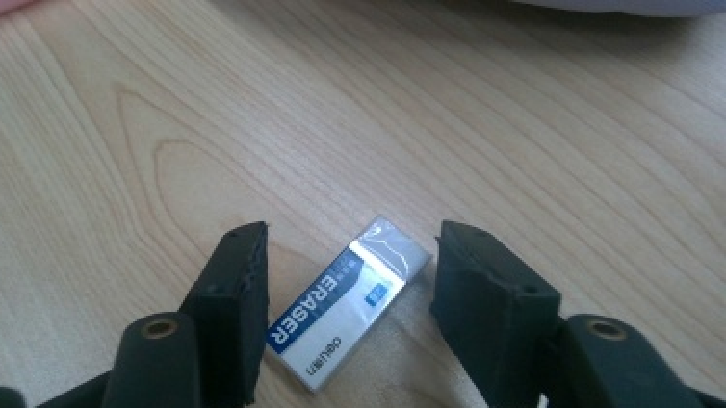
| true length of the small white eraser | 0.043m |
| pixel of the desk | [83, 174] |
